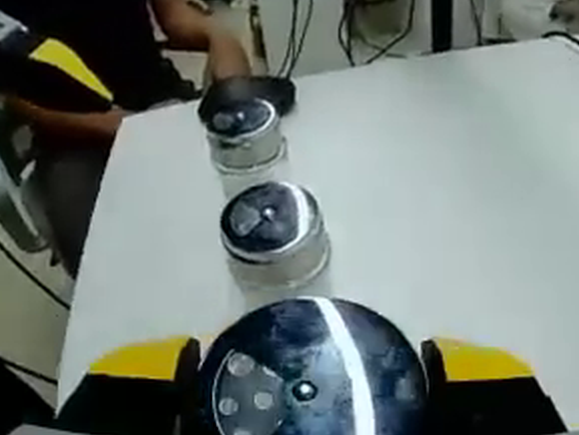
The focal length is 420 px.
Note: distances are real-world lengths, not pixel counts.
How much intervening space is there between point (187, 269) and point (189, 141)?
6.31 inches

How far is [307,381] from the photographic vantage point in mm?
92

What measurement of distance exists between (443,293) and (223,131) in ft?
0.524

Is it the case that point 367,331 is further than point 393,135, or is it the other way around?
point 393,135

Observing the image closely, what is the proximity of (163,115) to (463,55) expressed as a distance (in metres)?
0.362

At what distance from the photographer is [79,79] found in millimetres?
164

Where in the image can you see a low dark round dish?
[267, 93]

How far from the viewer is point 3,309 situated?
1.222 metres

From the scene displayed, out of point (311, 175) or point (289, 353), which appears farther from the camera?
point (311, 175)

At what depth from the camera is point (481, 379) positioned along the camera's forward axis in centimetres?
8.5

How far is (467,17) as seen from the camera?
5.474 ft

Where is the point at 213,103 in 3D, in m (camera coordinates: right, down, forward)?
(-0.076, -0.111, 0.400)

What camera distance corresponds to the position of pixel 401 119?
0.371 metres

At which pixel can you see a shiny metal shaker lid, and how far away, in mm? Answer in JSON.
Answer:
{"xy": [309, 425], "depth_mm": 85}

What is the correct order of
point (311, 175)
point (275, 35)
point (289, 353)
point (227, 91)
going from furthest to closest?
point (275, 35)
point (227, 91)
point (311, 175)
point (289, 353)

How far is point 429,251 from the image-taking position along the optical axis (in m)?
0.259

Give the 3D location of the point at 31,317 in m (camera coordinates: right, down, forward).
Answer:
(-0.857, 0.365, 1.195)

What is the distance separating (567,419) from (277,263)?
16.8cm

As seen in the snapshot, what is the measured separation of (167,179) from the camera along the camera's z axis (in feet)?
1.162
